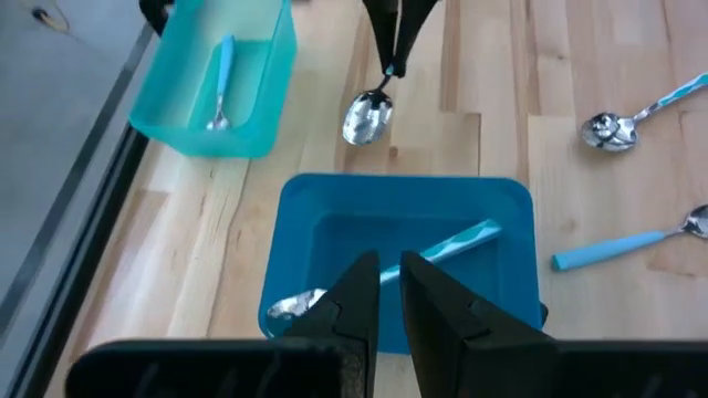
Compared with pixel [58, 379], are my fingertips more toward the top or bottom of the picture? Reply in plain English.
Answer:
The fingertips are closer to the top edge than pixel [58, 379].
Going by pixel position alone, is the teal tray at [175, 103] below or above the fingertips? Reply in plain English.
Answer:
The teal tray at [175, 103] appears above the fingertips in the picture.
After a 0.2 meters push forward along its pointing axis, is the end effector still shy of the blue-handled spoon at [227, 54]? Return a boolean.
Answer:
true
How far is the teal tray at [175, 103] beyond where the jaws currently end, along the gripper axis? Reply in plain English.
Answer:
The approach depth from the fingertips to the teal tray at [175, 103] is about 0.306 meters.
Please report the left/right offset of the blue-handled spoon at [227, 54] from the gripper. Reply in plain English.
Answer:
Seen from the wrist camera, the blue-handled spoon at [227, 54] is offset from the fingertips by 0.165 meters to the left.
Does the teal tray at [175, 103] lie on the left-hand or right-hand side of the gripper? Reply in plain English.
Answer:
From the hand's current position, the teal tray at [175, 103] is to the left.
